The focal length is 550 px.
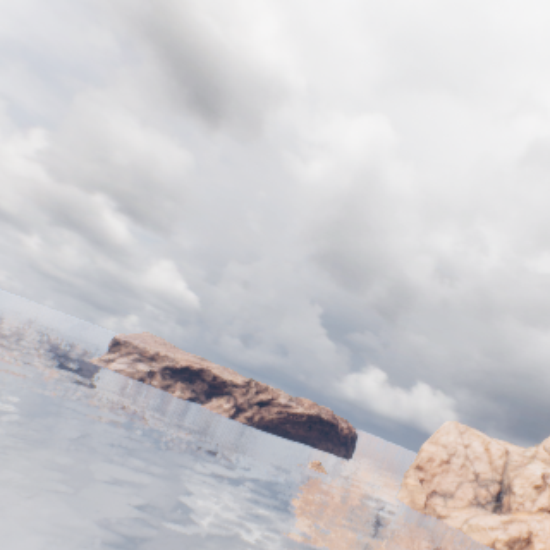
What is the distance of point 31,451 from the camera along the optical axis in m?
76.3

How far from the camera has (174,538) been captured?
61.8 m

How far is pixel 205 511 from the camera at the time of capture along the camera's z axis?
249 ft

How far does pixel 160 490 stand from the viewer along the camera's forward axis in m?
78.4

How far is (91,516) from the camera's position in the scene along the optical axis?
60468 mm

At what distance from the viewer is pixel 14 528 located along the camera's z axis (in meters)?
51.7

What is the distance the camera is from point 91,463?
8021 centimetres

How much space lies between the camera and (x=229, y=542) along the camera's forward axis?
2621 inches

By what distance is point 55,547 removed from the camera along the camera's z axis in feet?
166
